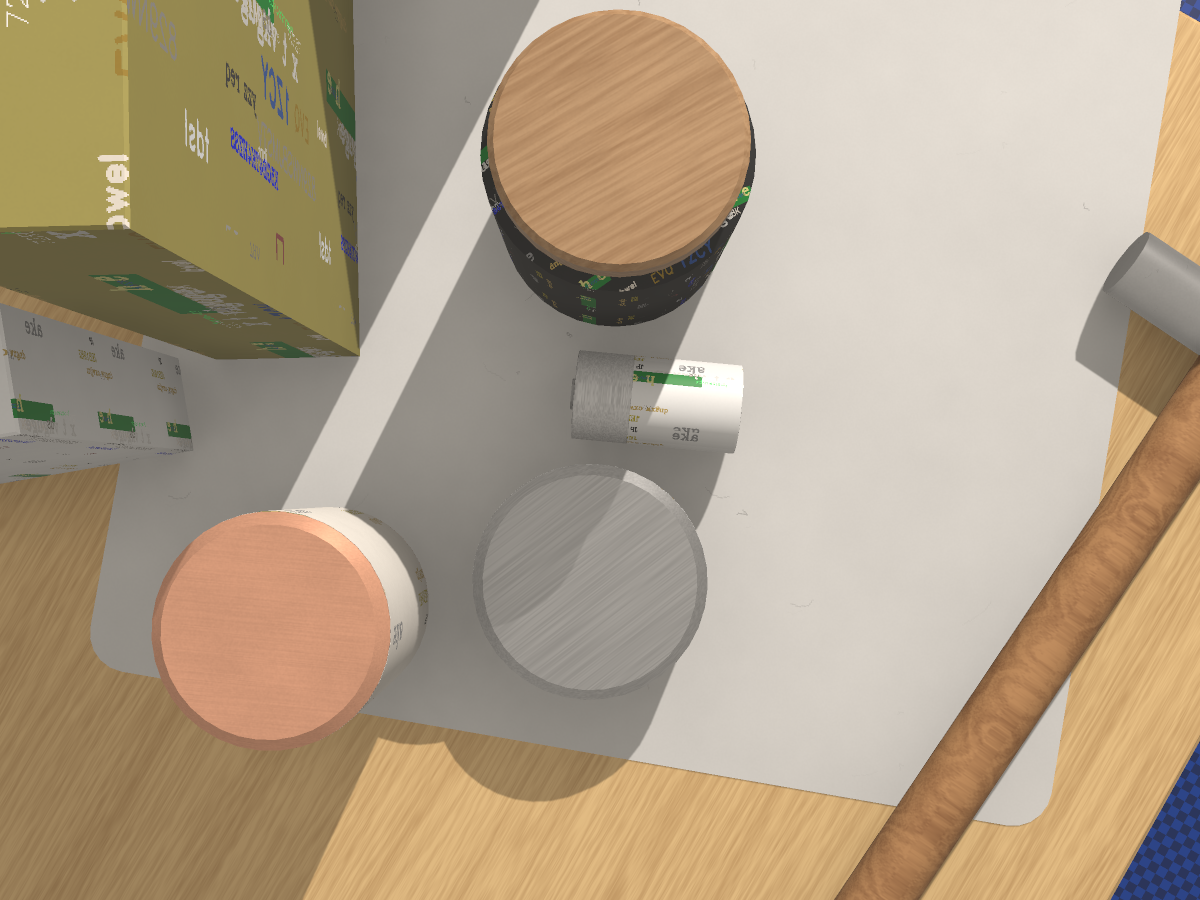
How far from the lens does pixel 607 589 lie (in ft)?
1.72

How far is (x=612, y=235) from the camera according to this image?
43.7cm

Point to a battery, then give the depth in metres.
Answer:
(656, 401), 0.527 metres

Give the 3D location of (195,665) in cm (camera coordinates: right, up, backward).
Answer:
(-12.4, -6.6, -44.8)

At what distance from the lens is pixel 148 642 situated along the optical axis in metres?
0.56

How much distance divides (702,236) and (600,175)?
36mm

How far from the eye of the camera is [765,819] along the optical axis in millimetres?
556

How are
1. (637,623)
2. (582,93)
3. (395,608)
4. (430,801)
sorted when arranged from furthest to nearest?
(430,801) > (637,623) > (395,608) > (582,93)

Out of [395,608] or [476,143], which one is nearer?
[395,608]

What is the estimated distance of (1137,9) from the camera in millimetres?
564

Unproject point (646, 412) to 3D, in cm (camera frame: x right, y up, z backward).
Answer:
(1.7, 1.4, -52.8)

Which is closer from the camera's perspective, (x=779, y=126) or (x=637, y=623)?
(x=637, y=623)

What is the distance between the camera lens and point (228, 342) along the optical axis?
49.9cm

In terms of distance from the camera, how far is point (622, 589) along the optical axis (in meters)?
0.52

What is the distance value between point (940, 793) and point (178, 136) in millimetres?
359

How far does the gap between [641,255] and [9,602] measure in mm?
292

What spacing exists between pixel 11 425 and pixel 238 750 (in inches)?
8.12

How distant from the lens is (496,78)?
0.56 metres
